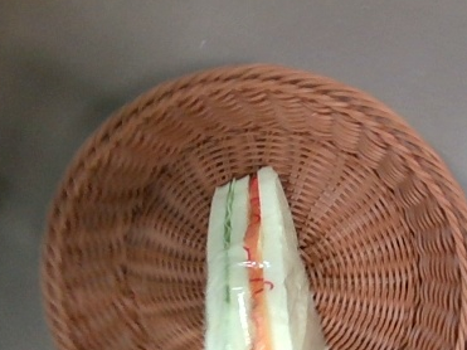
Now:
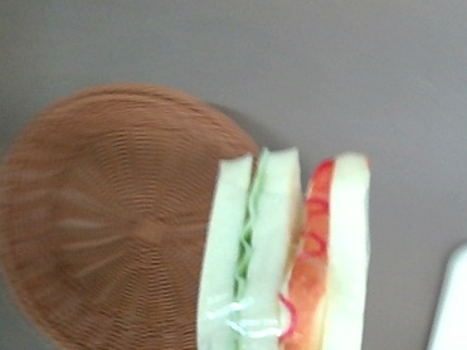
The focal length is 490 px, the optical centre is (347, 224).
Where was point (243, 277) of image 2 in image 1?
moved
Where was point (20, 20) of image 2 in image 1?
out of view
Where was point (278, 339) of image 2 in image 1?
moved
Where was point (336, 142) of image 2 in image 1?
out of view
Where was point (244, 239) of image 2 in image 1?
moved
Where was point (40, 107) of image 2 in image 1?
[163, 67]
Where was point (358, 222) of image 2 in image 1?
moved
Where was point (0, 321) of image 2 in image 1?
[22, 338]
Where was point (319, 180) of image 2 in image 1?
moved
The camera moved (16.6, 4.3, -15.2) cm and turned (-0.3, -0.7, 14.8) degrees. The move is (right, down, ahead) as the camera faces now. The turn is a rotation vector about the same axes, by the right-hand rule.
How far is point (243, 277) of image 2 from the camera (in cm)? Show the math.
Match in image 1: it moved, so can't triangulate
Depth by eye ≈ 12.7 cm
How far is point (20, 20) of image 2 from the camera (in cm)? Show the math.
Match in image 1: out of view, so can't triangulate
Depth by eye ≈ 49.1 cm
